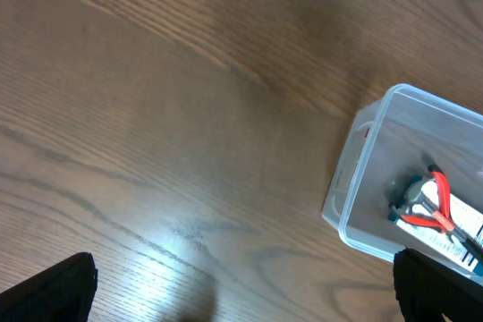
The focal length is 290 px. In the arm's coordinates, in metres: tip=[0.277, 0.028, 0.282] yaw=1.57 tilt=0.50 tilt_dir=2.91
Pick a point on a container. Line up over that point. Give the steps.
Container: at (414, 131)
Spot straight below the gripper: (226, 193)
Gap right in the picture ≈ 0.268 m
Gap up in the picture ≈ 0.089 m
Picture right, in the arm's axes = (cos(yaw), sin(yaw)) = (cos(1.57), sin(1.57)) = (0.001, 1.000)
Picture up, in the arm's axes = (-sin(yaw), cos(yaw)) = (-1.000, 0.001)
Move = gap right · picture right + gap up · picture up = 0.268 · (0.001, 1.000) + 0.089 · (-1.000, 0.001) = (-0.089, 0.268) m
Target = tip + move = (0.277, 0.028) + (-0.089, 0.268) = (0.188, 0.296) m
Distance to move = √((-0.089)² + 0.268²) = 0.282 m
Lined up before the move (within 0.02 m)? 0.282 ≥ 0.02, so no
